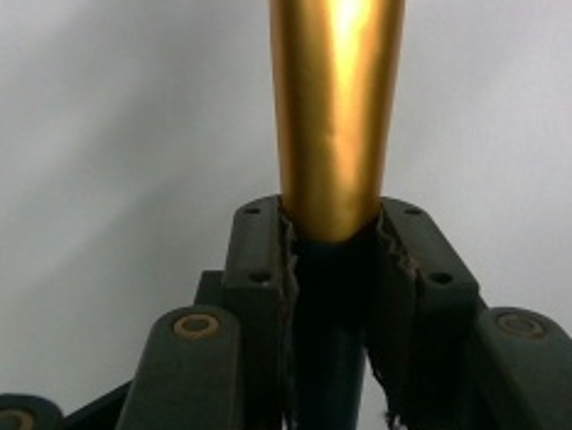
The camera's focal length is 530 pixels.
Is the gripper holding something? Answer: Yes, it is.
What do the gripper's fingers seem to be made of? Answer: They seem to be made of dark plastic or metal.
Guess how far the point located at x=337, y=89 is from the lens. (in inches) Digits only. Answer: 2.9
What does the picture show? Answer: A dark robotic gripper is holding a shiny gold cylindrical object with a dark lower part against a plain grey background.
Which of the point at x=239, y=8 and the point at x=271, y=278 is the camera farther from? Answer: point at x=239, y=8
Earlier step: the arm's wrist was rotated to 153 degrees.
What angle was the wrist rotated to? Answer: The wrist was rotated to 153 degrees.
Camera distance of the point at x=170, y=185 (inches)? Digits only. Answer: 6.4
